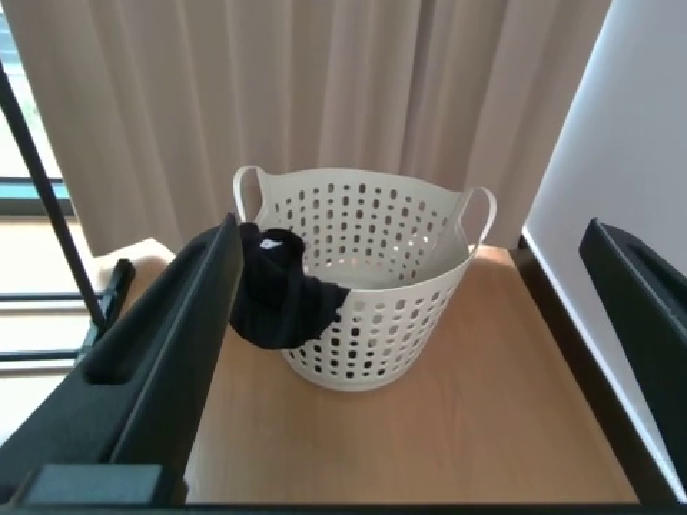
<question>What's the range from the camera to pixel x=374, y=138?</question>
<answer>98.6cm.</answer>
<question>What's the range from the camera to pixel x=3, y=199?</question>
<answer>121.3cm.</answer>
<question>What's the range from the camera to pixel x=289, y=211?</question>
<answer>95.7cm.</answer>
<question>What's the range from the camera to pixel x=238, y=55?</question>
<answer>86.5cm.</answer>
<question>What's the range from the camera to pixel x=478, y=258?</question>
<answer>129.3cm.</answer>
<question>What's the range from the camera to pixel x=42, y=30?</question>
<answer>83.4cm.</answer>
